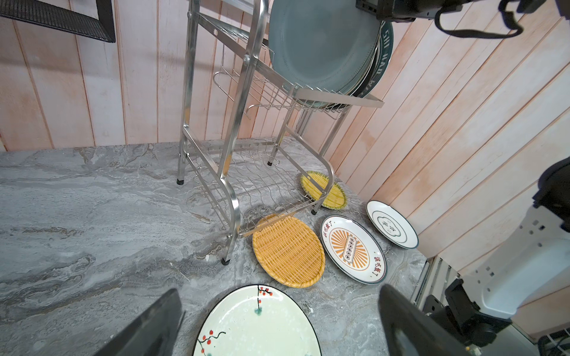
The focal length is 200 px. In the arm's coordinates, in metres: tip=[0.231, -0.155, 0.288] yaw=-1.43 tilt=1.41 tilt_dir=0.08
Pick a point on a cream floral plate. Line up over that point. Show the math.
Cream floral plate: at (256, 323)
Going straight down, the gripper lands: below the image
Gap right in the image ≈ 0.059 m
Gap up in the image ≈ 0.095 m
Image right, in the arm's axes = (cos(yaw), sin(yaw)) = (cos(-1.43), sin(-1.43)) = (0.140, -0.990)
Image up, in the arm's axes = (-sin(yaw), cos(yaw)) = (0.990, 0.140)
Move = gap right * image right + gap up * image up = 0.059 * (0.140, -0.990) + 0.095 * (0.990, 0.140) = (0.102, -0.045) m
New position = tip + move = (0.231, -0.155) + (0.102, -0.045) = (0.333, -0.200) m
Distance to move = sqrt(0.102^2 + (-0.045)^2) = 0.111 m
Lined up already (within 0.02 m)? 0.111 >= 0.02, so no
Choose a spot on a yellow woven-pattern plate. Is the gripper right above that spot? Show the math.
Yellow woven-pattern plate: at (288, 247)
Going straight down, the gripper lands: below the image
Gap right in the image ≈ 0.121 m
Gap up in the image ≈ 0.247 m
Image right, in the arm's axes = (cos(yaw), sin(yaw)) = (cos(-1.43), sin(-1.43)) = (0.140, -0.990)
Image up, in the arm's axes = (-sin(yaw), cos(yaw)) = (0.990, 0.140)
Move = gap right * image right + gap up * image up = 0.121 * (0.140, -0.990) + 0.247 * (0.990, 0.140) = (0.261, -0.085) m
New position = tip + move = (0.231, -0.155) + (0.261, -0.085) = (0.492, -0.240) m
Distance to move = sqrt(0.261^2 + (-0.085)^2) = 0.274 m
Lined up (within 0.02 m)? 0.274 >= 0.02, so no
